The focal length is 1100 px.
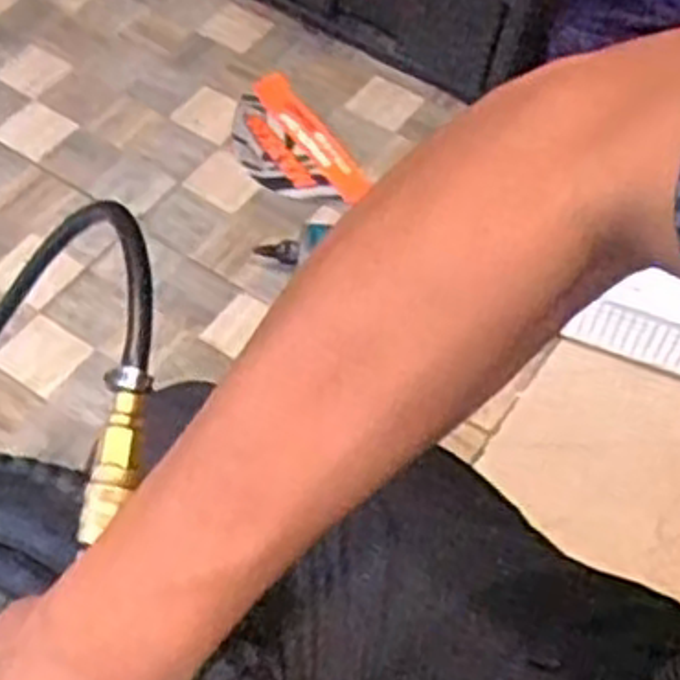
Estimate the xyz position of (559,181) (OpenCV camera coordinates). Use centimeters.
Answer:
(6.2, -4.5, 31.5)

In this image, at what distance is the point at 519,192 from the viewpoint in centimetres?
31.9

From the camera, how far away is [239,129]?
115.5 centimetres

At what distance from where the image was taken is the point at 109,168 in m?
1.122

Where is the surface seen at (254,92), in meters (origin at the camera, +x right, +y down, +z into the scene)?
(-0.093, -0.270, 1.190)

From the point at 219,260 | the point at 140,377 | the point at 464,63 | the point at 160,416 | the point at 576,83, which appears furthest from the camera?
the point at 464,63

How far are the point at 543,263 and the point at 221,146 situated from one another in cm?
86.6

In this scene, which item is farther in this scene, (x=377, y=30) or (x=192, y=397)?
(x=377, y=30)

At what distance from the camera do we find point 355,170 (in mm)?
1119

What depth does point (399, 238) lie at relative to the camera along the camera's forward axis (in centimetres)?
32.9

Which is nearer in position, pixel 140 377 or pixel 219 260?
pixel 140 377

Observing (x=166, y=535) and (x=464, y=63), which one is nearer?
(x=166, y=535)

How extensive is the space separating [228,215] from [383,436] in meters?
0.772

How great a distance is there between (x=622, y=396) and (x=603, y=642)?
0.461 m

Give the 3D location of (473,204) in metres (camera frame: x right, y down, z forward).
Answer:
(0.039, -0.039, 0.322)

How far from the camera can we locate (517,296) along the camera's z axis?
32.5cm

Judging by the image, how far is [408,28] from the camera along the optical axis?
3.907 feet

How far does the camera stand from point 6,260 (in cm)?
102.9

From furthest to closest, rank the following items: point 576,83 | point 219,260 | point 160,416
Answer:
1. point 219,260
2. point 160,416
3. point 576,83

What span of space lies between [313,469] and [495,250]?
88 millimetres

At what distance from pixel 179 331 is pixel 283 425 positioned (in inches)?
27.42

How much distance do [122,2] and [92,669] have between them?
3.460ft

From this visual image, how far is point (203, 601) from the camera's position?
1.147ft
